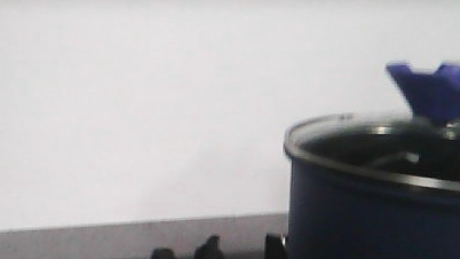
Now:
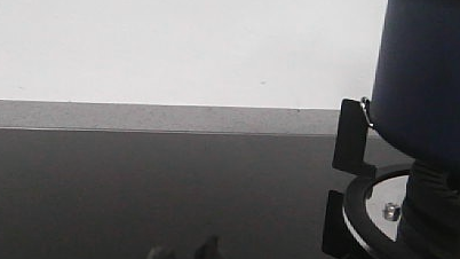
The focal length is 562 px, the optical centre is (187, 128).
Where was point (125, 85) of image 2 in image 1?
[65, 208]
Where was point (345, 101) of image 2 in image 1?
[268, 236]
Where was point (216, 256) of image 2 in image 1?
on the gripper
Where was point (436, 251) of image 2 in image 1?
out of view
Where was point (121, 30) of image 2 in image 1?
[58, 158]
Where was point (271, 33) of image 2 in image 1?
[201, 149]
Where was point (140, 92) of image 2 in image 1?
[80, 213]
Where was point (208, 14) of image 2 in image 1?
[141, 136]
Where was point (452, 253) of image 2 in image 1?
out of view
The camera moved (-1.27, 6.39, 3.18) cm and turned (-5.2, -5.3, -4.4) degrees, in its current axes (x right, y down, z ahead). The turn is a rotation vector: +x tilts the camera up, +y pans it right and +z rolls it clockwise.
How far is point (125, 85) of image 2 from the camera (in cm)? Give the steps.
In image 1: (65, 208)
Lens distortion: small
With the camera's turn undone = (65, 208) rotated by (5.2, 5.3, 4.4) degrees = (116, 148)
Disparity in y = 148 − 85 = 63 px
Pixels from centre = 148 − 128 = 20 px
Depth = (focal length × move down − pixels from centre × move ahead) ÷ disparity = (562 × 6.39 − 20 × 3.18) ÷ 63 = (3591.18 − 63.6) ÷ 63 = 3527.58 ÷ 63 = 56.0 cm
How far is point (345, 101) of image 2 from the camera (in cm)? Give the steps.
In image 1: (268, 236)
Lens distortion: small
With the camera's turn undone = (268, 236) rotated by (5.2, 5.3, 4.4) degrees = (314, 193)
Disparity in y = 193 − 101 = 92 px
Pixels from centre = 193 − 128 = 65 px
Depth = (focal length × move down − pixels from centre × move ahead) ÷ disparity = (562 × 6.39 − 65 × 3.18) ÷ 92 = (3591.18 − 206.7) ÷ 92 = 3384.48 ÷ 92 = 36.8 cm
